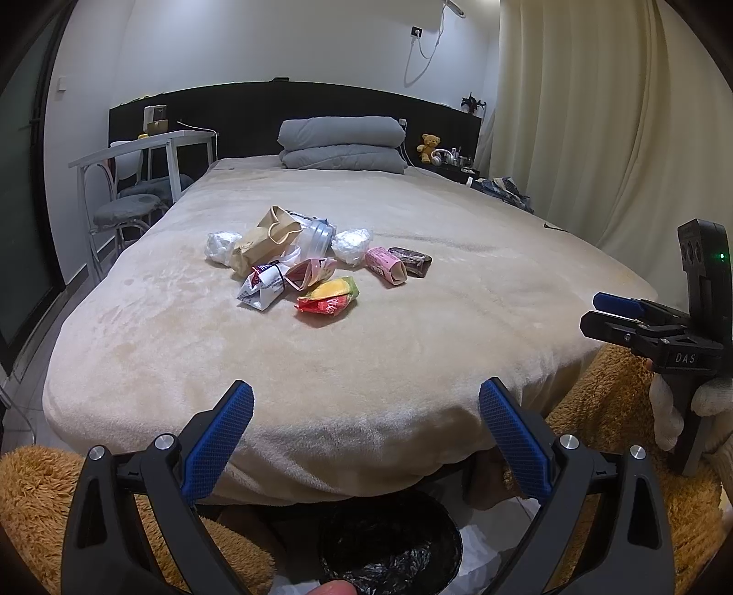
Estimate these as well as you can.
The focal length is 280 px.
(1) Say the depth of the surface at column 432, row 245. Measure in metres. No need to be exact. Leave out the unit.
Solution: 0.51
(2) distance from camera to the red-yellow snack packet seen at column 330, row 295? Measure in metres. No need to be exact. Leave out the unit.
Solution: 0.29
(3) Guess how far the surface at column 223, row 381 is from the lens. Measure in metres. No need to be exact. Leave out the unit.
Solution: 0.21
(4) the beige bed seen at column 412, row 348 vs the dark brown wrapper seen at column 412, row 261, which is further away
Solution: dark brown wrapper
(5) The pink packet seen at column 387, row 266 is further than the brown paper bag seen at column 268, row 236 by how much? Measure in metres. No need to be exact. Leave out the unit.
Solution: 0.07
(6) Find the depth of the black-lined trash bin seen at column 390, row 545. Measure in metres. No need to be exact. Leave out the unit.
Solution: 0.42
